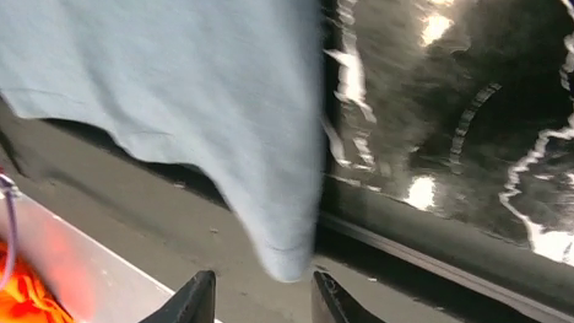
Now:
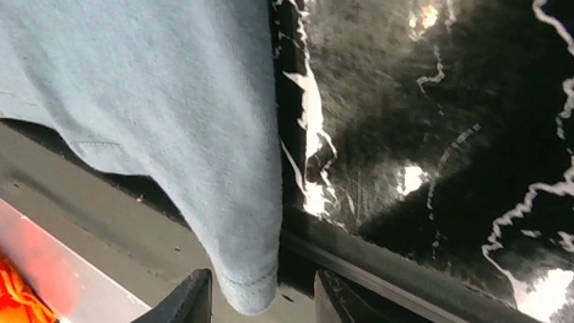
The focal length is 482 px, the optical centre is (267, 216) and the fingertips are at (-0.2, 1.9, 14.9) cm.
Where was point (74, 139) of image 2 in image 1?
[122, 131]
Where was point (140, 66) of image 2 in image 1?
[196, 54]
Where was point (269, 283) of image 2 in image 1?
[306, 250]
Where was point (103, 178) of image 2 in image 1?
[145, 168]
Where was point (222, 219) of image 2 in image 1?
[269, 188]
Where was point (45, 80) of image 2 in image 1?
[101, 75]
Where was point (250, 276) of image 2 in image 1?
[291, 242]
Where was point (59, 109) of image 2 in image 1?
[111, 103]
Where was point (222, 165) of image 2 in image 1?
[271, 137]
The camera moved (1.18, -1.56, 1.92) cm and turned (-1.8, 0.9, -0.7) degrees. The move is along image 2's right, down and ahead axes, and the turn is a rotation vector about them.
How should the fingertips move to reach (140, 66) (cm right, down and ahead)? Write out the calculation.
In image 1: (196, 54)
Lens distortion: small
Corrected for the turn = (196, 54) rotated by (1.8, -0.9, 0.7) degrees = (190, 36)
Shift in x = 190 - 140 = 50 px
Pixels from centre = 190 - 267 = -77 px
Depth = (focal length × move right - pixels from centre × move ahead) / shift = (482 × 1.18 - (-77) × 1.92) / 50 = (568.76 - (-147.84)) / 50 = 716.6 / 50 = 14.3 cm
Right of the camera = (x - centre x) × depth / focal length = (140 - 267) × 14.3 / 482 = -3.8 cm
Down from the camera = (y - centre y) × depth / focal length = (66 - 216) × 14.3 / 482 = -4.5 cm
From the fingertips = (right, down, depth) - fingertips = (-3.8, -4.5, 14.3) - (-0.2, 1.9, 14.9) = (-3.6, -6.4, -0.6) cm
Would closing now pinch that exact spot? no
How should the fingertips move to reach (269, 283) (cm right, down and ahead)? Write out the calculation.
In image 1: (306, 250)
Lens distortion: small
Corrected for the turn = (306, 250) rotated by (1.8, -0.9, 0.7) degrees = (298, 235)
Shift in y = 235 - 283 = -48 px
Pixels from centre = 235 - 216 = 19 px
Depth = (focal length × move down - pixels from centre × move ahead) / shift = (482 × (-1.56) - 19 × 1.92) / (-48) = (-751.92 - 36.48) / (-48) = -788.4 / (-48) = 16.4 cm
Right of the camera = (x - centre x) × depth / focal length = (269 - 267) × 16.4 / 482 = 0.1 cm
Down from the camera = (y - centre y) × depth / focal length = (283 - 216) × 16.4 / 482 = 2.3 cm
From the fingertips = (right, down, depth) - fingertips = (0.1, 2.3, 16.4) - (-0.2, 1.9, 14.9) = (0.3, 0.4, 1.5) cm
Would closing now pinch that exact spot? maybe
